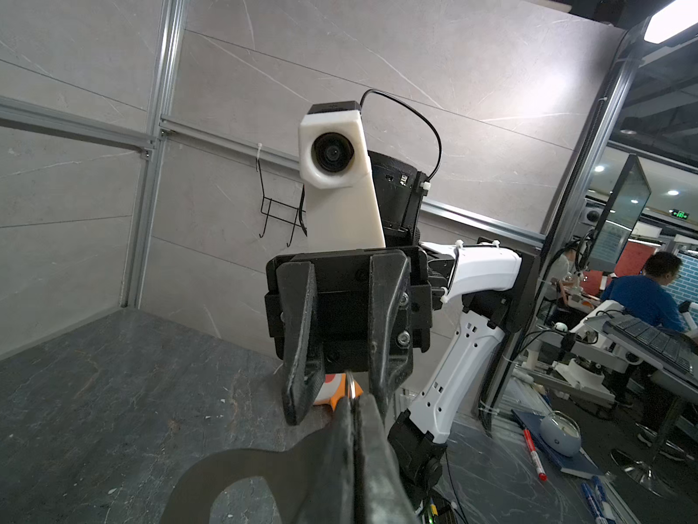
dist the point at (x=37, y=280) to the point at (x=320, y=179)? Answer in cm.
77.1

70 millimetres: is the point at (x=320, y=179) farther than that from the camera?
Yep

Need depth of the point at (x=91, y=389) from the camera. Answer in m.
0.557

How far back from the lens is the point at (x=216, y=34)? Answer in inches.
28.0

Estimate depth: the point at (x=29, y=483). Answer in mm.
405

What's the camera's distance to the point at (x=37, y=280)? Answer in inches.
24.0

